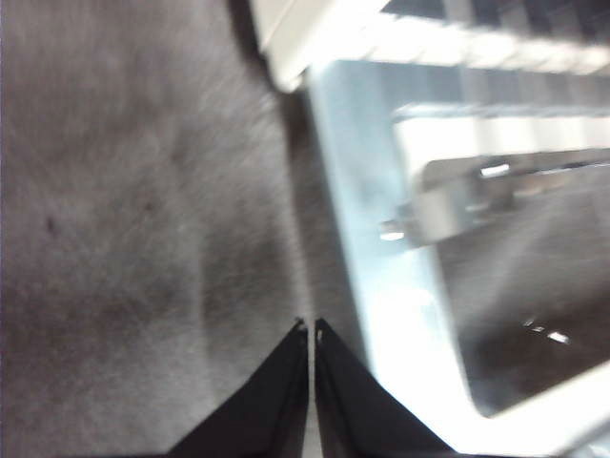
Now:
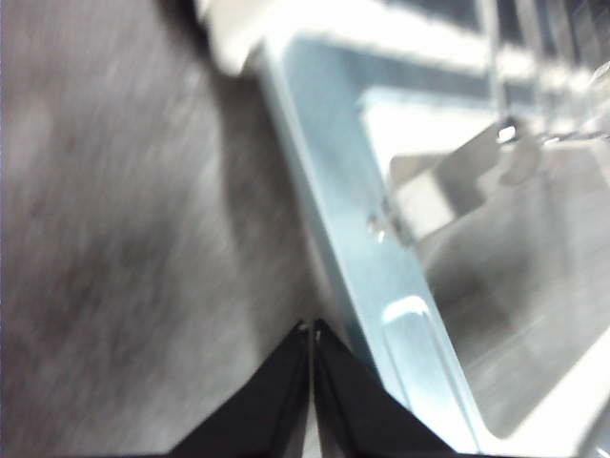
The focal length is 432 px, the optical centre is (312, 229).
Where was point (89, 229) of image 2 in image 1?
[187, 223]
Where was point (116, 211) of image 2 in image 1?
[207, 209]
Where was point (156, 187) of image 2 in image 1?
[238, 190]
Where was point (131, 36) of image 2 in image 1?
[219, 73]
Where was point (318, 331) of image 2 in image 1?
on the gripper
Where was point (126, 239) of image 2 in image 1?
[214, 231]
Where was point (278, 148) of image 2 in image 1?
hidden
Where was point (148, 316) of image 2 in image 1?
[230, 292]
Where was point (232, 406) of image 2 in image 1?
on the gripper
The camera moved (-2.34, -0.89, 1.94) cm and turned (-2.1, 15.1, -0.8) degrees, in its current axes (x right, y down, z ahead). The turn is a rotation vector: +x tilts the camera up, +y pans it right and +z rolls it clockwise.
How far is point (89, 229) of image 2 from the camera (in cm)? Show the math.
Same point in image 1: (187, 223)
Lens distortion: small
Corrected for the turn = (187, 223) rotated by (2.1, -15.1, 0.8) degrees = (50, 202)
Shift in x = 50 - 89 = -39 px
Pixels from centre = 50 - 312 = -262 px
Depth = (focal length * move right - pixels from centre * move ahead) / shift = (432 * (-2.34) - (-262) * 1.94) / (-39) = (-1010.88 - (-508.28)) / (-39) = -502.6 / (-39) = 12.9 cm
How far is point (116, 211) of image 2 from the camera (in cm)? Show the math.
Same point in image 1: (207, 209)
Lens distortion: small
Corrected for the turn = (207, 209) rotated by (2.1, -15.1, 0.8) degrees = (75, 187)
Shift in x = 75 - 116 = -41 px
Pixels from centre = 75 - 312 = -237 px
Depth = (focal length * move right - pixels from centre * move ahead) / shift = (432 * (-2.34) - (-237) * 1.94) / (-41) = (-1010.88 - (-459.78)) / (-41) = -551.1 / (-41) = 13.4 cm
